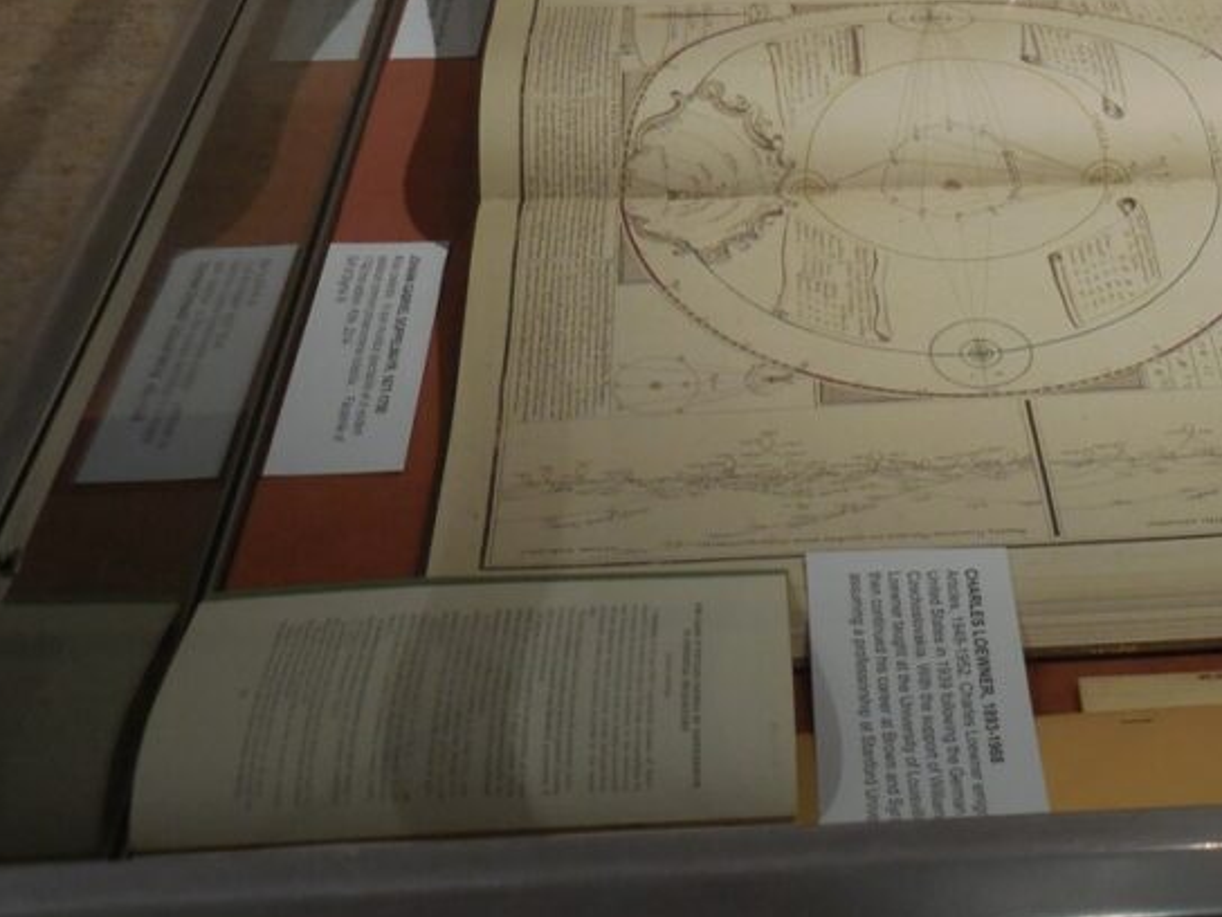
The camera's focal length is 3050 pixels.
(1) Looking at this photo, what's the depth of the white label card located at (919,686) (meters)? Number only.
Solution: 1.21
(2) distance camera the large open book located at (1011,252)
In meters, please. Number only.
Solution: 1.48
